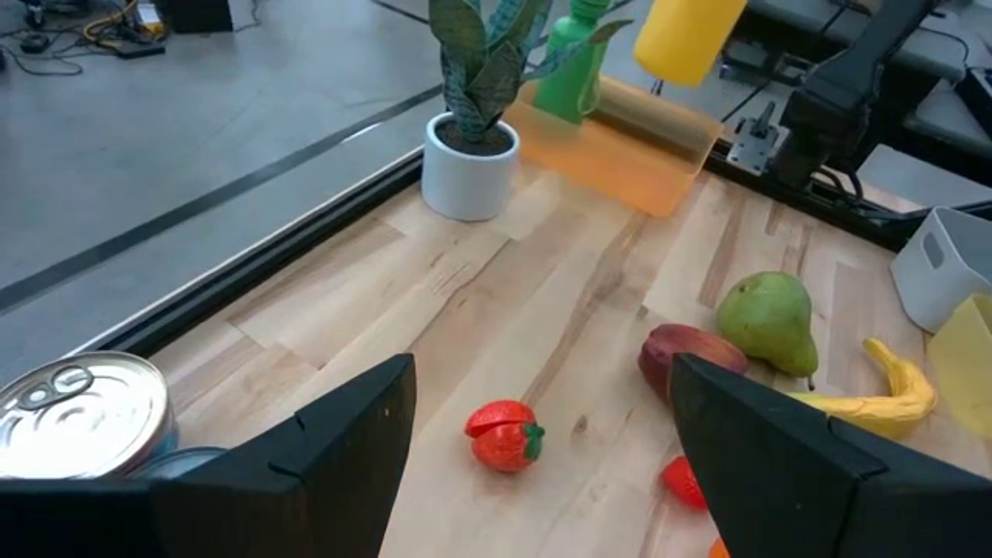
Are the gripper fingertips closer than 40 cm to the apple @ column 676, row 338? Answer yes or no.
Yes

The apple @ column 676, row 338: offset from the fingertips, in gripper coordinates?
Right 12.4 cm, down 11.5 cm, forward 25.1 cm

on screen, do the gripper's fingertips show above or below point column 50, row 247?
Below

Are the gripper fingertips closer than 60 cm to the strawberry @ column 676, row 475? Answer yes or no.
Yes

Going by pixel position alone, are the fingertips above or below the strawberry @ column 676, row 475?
Above

